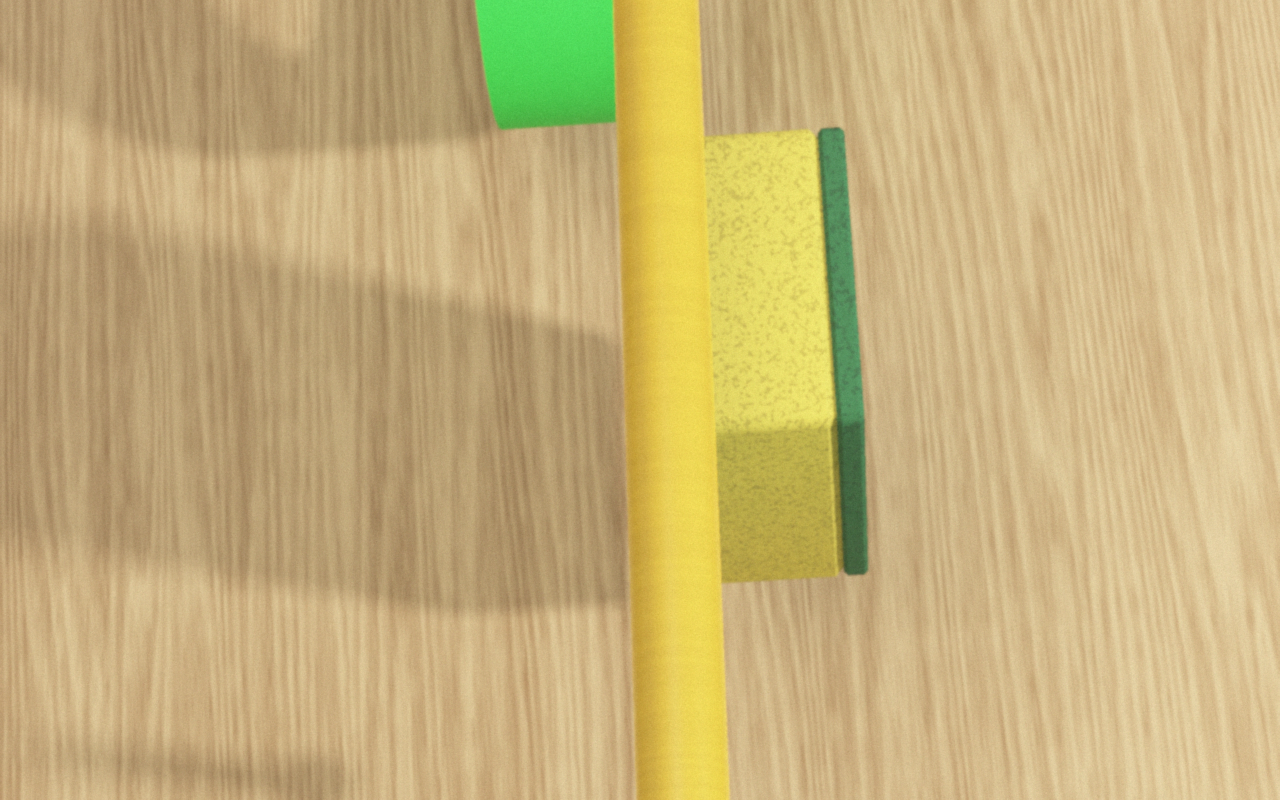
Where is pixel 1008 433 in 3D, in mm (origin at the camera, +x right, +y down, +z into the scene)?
(97, 9, 931)

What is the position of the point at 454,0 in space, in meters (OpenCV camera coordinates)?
(-0.052, -0.111, 0.989)

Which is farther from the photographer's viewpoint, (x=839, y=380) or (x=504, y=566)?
(x=504, y=566)

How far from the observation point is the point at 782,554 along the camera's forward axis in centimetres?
84.0

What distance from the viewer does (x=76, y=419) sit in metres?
0.951

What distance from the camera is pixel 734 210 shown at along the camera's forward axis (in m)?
0.778

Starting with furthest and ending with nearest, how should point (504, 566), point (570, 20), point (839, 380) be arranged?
point (504, 566) > point (570, 20) > point (839, 380)

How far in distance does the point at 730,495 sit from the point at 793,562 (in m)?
0.052

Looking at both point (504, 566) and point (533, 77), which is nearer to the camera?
point (533, 77)

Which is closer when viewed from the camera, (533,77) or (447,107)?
(533,77)

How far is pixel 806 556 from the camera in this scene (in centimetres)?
84.2

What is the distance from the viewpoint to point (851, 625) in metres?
0.915

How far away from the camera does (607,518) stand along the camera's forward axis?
0.930 meters

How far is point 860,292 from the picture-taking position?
37.34 inches

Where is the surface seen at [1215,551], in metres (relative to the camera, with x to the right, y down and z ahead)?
(0.149, 0.039, 0.915)

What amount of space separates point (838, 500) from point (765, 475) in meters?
0.029

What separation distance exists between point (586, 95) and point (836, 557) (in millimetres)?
131

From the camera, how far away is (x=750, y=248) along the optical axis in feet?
2.541

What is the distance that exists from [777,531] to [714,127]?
0.589 ft

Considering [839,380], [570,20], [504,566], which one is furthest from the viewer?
[504,566]

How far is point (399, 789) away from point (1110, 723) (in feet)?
0.597

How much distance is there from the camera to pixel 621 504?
931 millimetres
